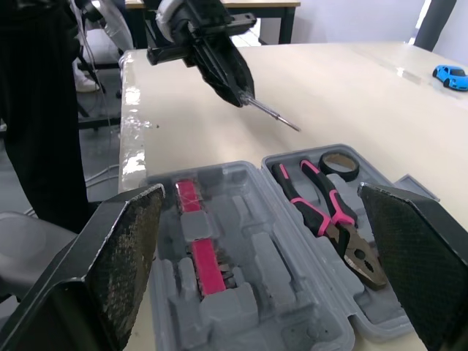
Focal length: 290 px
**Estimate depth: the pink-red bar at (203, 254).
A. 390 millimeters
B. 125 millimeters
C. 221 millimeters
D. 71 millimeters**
C

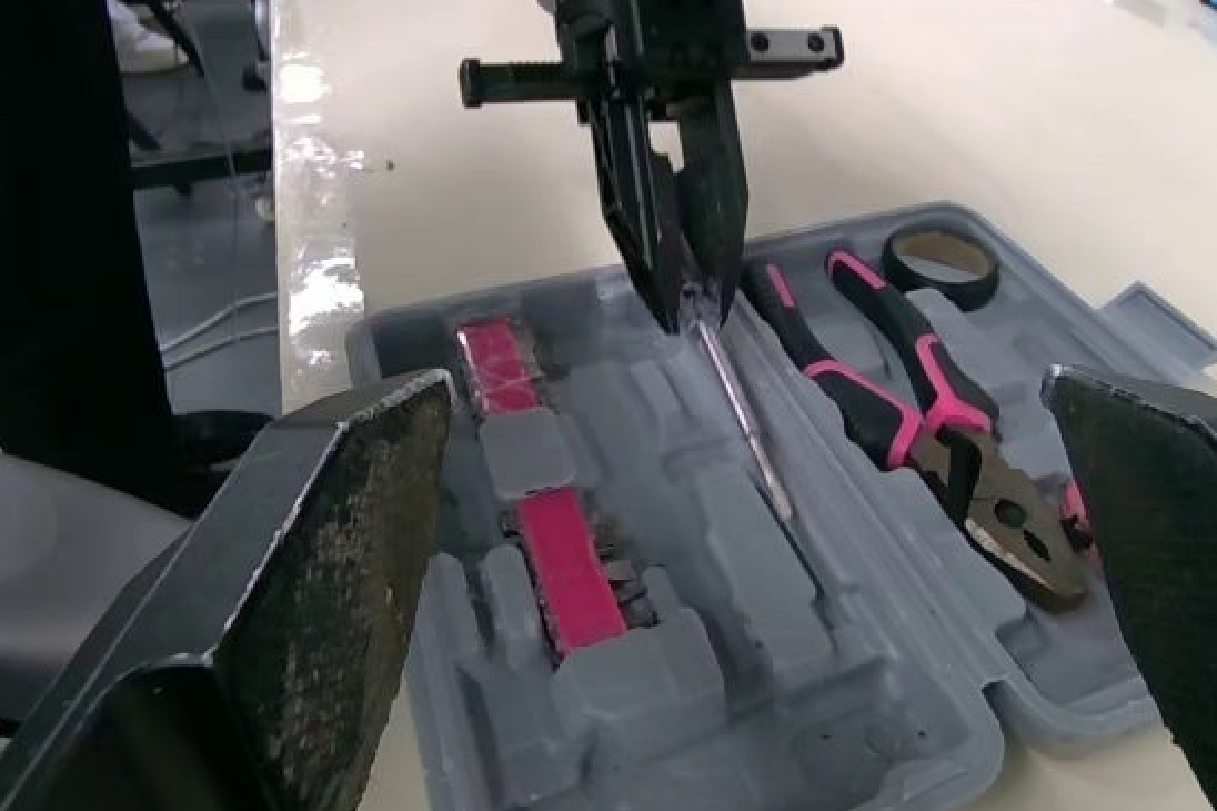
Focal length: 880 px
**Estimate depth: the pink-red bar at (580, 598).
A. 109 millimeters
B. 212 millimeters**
B

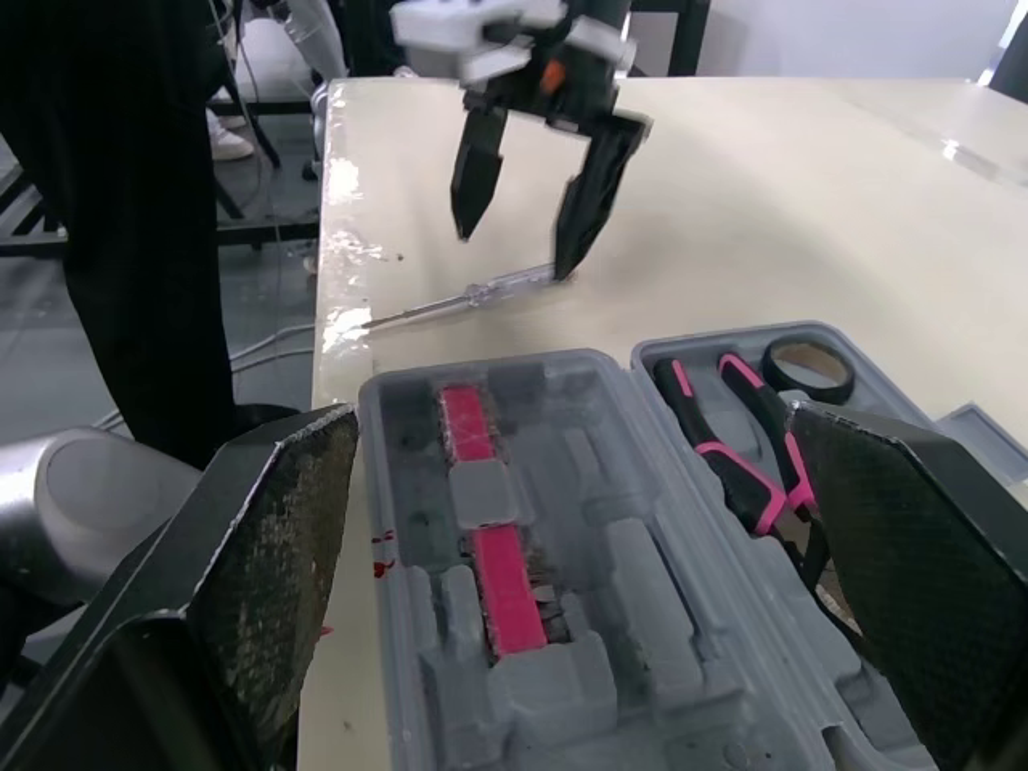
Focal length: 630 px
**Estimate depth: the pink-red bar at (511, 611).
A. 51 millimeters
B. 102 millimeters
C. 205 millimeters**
C

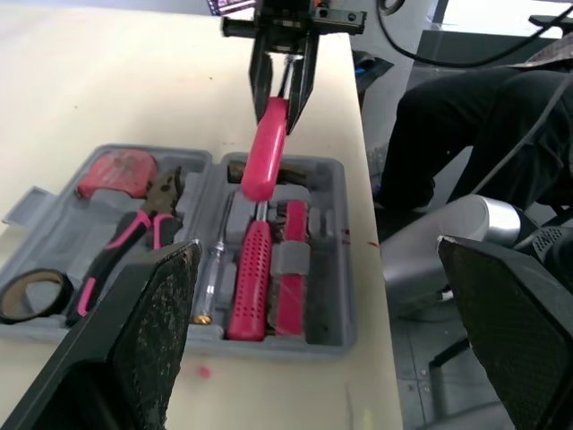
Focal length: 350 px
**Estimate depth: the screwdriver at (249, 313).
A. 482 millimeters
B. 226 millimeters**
B

